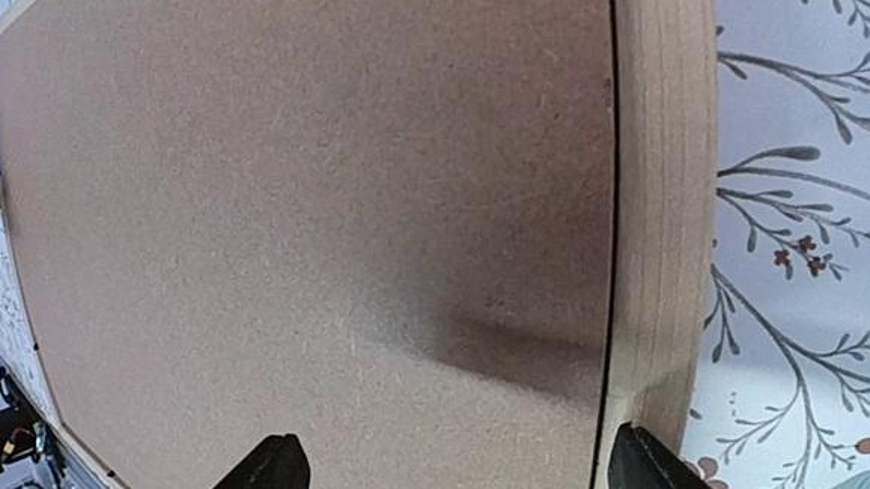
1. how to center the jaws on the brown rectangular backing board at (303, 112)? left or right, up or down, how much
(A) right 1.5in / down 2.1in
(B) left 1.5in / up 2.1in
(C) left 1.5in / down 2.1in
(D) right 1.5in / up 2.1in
B
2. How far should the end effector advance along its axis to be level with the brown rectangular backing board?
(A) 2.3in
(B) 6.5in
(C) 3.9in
A
